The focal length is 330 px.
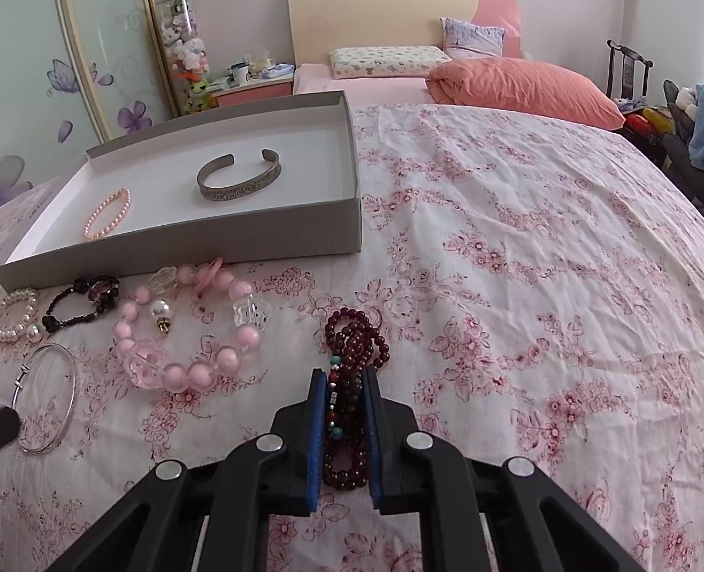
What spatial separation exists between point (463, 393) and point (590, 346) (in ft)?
0.246

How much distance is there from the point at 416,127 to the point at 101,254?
0.286 metres

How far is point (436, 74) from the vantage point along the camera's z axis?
1151 mm

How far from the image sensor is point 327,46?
161.6 centimetres

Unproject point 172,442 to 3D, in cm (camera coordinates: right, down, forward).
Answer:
(-7.4, 6.4, 11.1)

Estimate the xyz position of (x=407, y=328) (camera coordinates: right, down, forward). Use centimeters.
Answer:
(2.5, 1.9, 14.5)

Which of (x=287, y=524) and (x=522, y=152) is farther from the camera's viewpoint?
(x=522, y=152)

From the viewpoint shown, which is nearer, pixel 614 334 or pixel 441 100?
pixel 614 334

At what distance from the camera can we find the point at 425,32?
1558mm

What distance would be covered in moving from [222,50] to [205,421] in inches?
89.56

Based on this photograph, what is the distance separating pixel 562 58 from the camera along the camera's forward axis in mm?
1662

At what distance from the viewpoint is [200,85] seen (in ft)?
5.253

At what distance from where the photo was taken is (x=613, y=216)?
0.653ft

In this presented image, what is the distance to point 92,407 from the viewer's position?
11.9 centimetres

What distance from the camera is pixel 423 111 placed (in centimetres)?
32.8

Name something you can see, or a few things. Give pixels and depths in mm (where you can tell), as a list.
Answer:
- dark red bead bracelet (356, 338)
- floral bedspread (531, 297): 152 mm

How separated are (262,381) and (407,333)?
0.066m

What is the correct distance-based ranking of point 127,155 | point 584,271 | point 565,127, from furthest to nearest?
point 565,127
point 127,155
point 584,271
